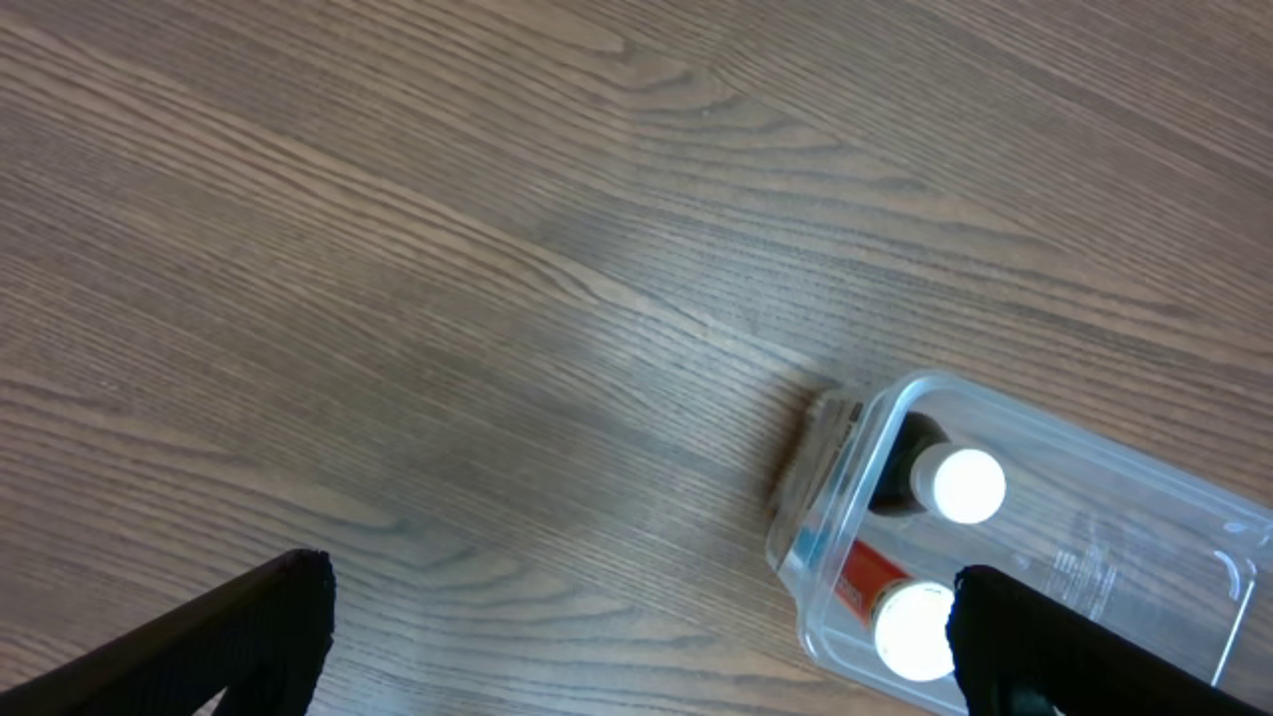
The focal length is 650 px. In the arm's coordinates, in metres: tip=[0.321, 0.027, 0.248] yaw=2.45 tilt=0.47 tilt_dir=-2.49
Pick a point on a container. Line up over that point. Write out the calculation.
Container: at (1116, 534)
Going straight down, the gripper lands at: (582, 422)
Error right in the image ≈ 0.319 m
Error up in the image ≈ -0.066 m
Image right, in the arm's axes = (cos(yaw), sin(yaw)) = (cos(2.45), sin(2.45)) = (-0.770, 0.638)
Image up, in the arm's axes = (-sin(yaw), cos(yaw)) = (-0.638, -0.770)
Move = error right × image right + error up × image up = 0.319 × (-0.770, 0.638) + (-0.066) × (-0.638, -0.770) = (-0.204, 0.254) m
New position = tip + move = (0.321, 0.027) + (-0.204, 0.254) = (0.117, 0.281) m
Length of the move = √((-0.204)² + 0.254²) = 0.326 m
Lined up already (within 0.02 m)? 0.326 ≥ 0.02, so no
